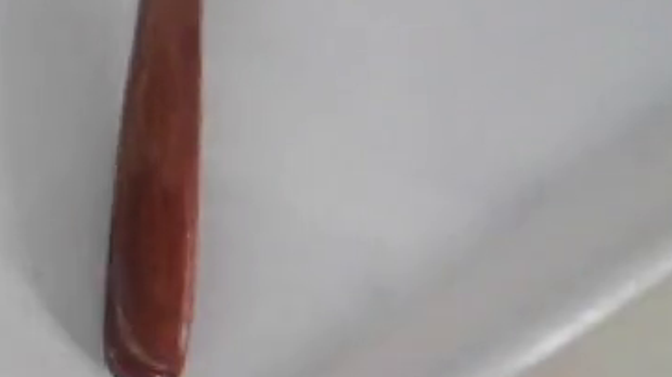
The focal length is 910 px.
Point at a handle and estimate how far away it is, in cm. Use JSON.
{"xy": [155, 203], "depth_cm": 15.6}
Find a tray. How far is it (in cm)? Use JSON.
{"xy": [502, 99], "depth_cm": 15.5}
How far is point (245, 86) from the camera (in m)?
0.15
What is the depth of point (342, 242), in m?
0.16
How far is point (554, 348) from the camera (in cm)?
17.2
